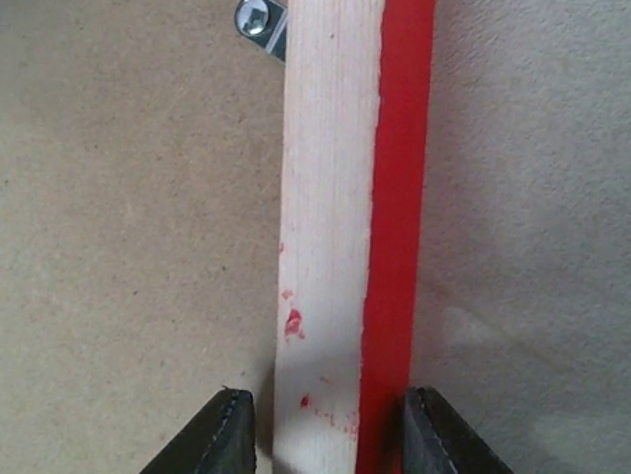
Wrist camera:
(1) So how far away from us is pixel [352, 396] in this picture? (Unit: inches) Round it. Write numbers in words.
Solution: three inches
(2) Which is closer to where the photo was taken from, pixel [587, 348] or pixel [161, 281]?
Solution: pixel [587, 348]
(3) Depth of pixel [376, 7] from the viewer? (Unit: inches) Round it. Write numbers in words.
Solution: three inches
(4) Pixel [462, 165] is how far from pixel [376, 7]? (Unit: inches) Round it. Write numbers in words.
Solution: one inch
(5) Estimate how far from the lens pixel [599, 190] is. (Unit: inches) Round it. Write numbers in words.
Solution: three inches
